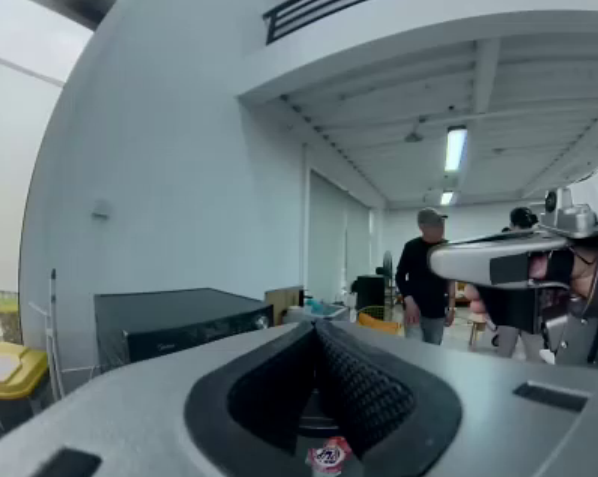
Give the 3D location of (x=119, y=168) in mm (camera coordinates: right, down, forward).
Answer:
(-996, -360, 1024)

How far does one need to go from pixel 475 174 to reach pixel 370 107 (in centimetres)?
296.2

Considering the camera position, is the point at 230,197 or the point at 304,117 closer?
the point at 230,197

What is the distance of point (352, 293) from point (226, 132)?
3.280 m

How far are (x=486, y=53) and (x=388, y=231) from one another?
4827mm

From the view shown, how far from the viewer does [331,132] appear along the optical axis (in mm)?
2733

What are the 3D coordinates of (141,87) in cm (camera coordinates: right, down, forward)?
(-97.2, -89.4, 103.7)

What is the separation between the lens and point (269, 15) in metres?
1.792

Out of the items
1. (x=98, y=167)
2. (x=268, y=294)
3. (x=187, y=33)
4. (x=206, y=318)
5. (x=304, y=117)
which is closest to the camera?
(x=206, y=318)

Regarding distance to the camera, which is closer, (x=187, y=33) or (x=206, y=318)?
(x=206, y=318)

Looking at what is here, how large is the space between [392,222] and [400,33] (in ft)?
16.424

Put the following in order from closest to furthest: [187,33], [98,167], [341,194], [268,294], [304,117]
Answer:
[98,167], [187,33], [268,294], [304,117], [341,194]

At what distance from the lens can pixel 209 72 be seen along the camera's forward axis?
1.425m

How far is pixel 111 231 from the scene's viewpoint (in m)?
1.025

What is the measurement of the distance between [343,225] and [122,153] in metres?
3.464

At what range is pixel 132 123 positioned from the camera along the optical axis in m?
1.045

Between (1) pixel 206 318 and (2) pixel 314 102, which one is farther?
(2) pixel 314 102

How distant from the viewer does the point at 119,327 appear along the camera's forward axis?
0.529 metres

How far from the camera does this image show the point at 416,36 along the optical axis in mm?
955

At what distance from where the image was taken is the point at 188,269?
1.436m

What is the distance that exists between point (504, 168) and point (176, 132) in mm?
4862

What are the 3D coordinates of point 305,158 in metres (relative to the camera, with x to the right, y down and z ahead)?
(0.082, -0.978, 2.637)

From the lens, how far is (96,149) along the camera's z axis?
90.4cm
